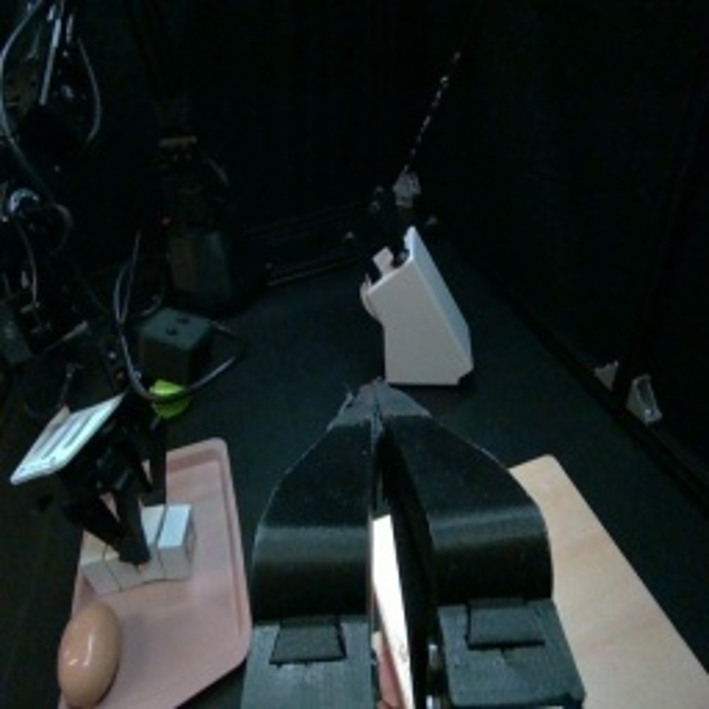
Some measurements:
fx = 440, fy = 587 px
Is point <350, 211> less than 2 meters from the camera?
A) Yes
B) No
A
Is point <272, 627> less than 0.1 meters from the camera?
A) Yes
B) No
A
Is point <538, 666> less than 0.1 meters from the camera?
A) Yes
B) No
A
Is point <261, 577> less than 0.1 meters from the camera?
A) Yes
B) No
A
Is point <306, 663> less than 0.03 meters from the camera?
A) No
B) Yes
A
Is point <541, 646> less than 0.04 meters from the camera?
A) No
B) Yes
A
